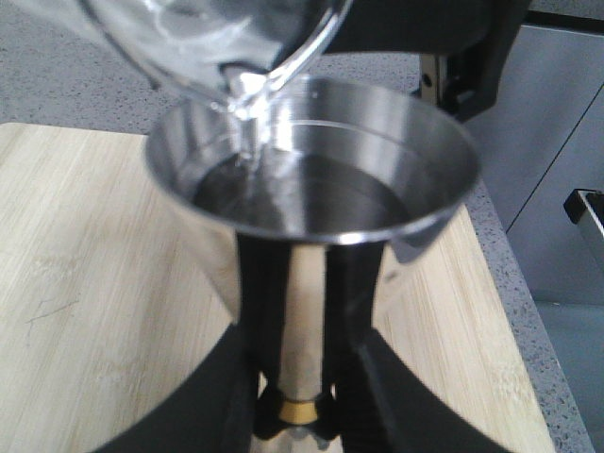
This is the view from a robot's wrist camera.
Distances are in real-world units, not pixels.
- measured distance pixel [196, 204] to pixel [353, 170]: 4.3 centimetres
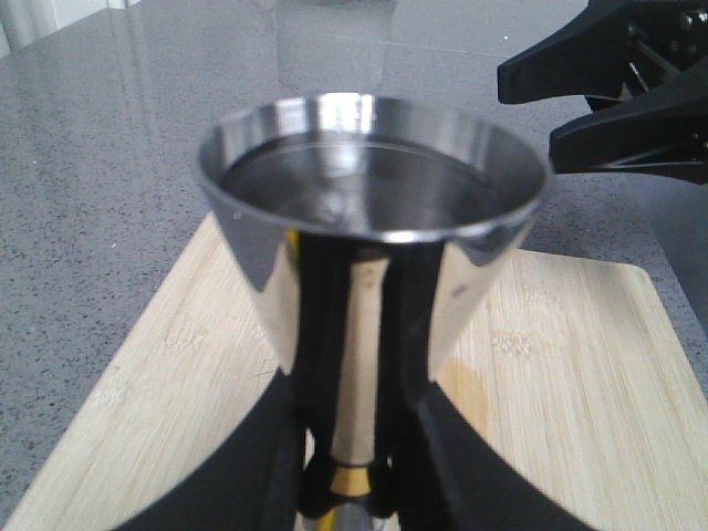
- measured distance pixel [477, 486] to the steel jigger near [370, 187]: 5.8 centimetres
